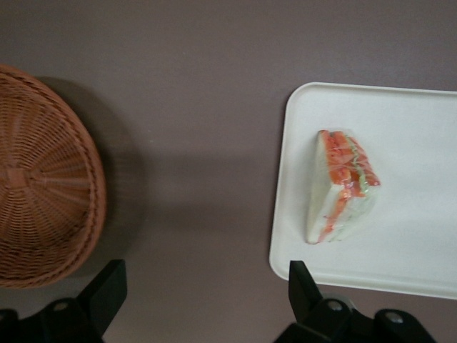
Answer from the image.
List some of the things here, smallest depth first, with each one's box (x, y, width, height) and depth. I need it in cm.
wrapped sandwich: [306, 130, 74, 114]; 25.9 cm
white tray: [270, 83, 187, 216]; 37.1 cm
brown wicker basket: [0, 65, 106, 223]; 39.1 cm

